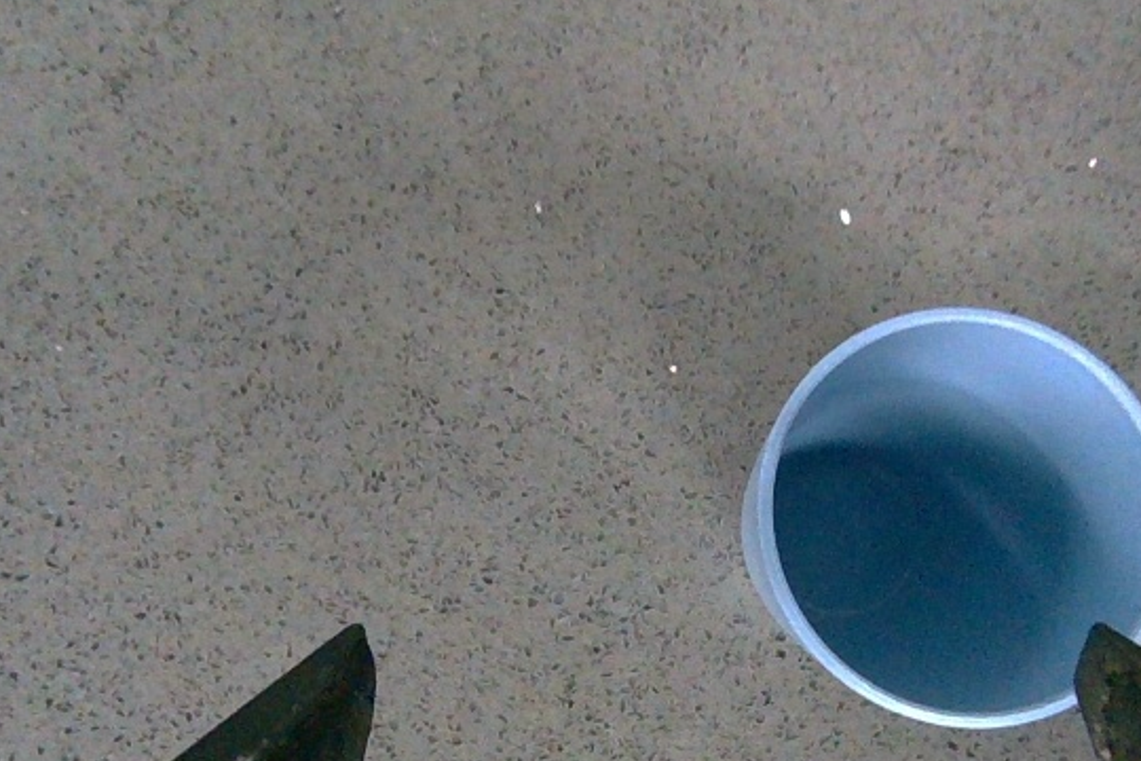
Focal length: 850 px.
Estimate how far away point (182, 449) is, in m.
0.256
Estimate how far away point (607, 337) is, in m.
0.265
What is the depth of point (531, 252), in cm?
27.0
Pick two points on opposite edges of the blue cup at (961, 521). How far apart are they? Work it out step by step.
Physical size ≈ 8.0 cm
Opposite edges: (821, 662), (1113, 371)
Size in the image = sqrt((1113 - 821)^2 + (662 - 371)^2) = 412 px
